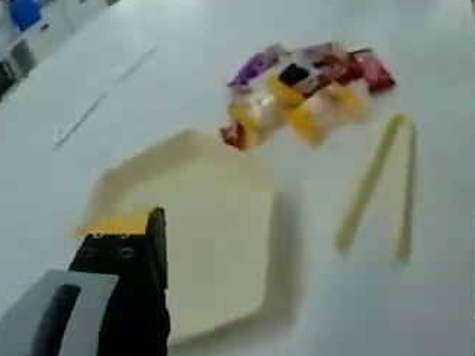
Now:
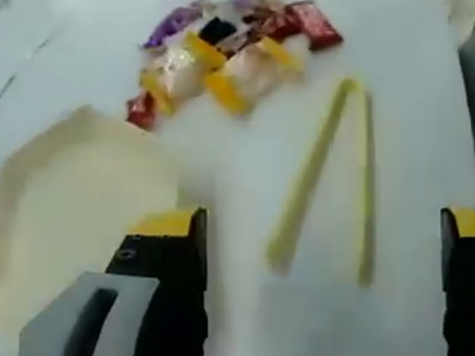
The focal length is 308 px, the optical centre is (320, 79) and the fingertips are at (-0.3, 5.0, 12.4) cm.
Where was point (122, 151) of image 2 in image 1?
[224, 169]
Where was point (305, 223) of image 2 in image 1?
[361, 220]
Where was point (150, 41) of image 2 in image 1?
[235, 80]
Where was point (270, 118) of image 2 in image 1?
[339, 145]
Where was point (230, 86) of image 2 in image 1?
[307, 120]
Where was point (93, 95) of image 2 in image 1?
[186, 121]
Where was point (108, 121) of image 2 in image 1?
[209, 144]
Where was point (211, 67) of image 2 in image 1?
[290, 104]
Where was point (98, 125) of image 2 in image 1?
[200, 147]
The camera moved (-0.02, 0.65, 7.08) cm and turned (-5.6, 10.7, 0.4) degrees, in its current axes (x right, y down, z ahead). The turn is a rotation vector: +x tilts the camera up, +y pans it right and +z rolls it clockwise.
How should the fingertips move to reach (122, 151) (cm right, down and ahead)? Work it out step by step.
Same point in image 1: (224, 169)
Lens distortion: too large to triangulate
Depth: about 18.4 cm
Right of the camera: about -14.3 cm
Down from the camera: about 5.2 cm
From the fingertips = (right, down, depth) - fingertips = (-14.3, 5.2, 18.4) - (-0.3, 5.0, 12.4) = (-14.0, 0.2, 6.0) cm
Would the fingertips close on that exact spot? no
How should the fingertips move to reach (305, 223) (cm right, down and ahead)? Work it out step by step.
Same point in image 1: (361, 220)
Lens distortion: too large to triangulate
Depth: about 16.2 cm
Right of the camera: about -0.9 cm
Down from the camera: about 8.2 cm
From the fingertips = (right, down, depth) - fingertips = (-0.9, 8.2, 16.2) - (-0.3, 5.0, 12.4) = (-0.6, 3.2, 3.8) cm
Would the fingertips close on that exact spot? no
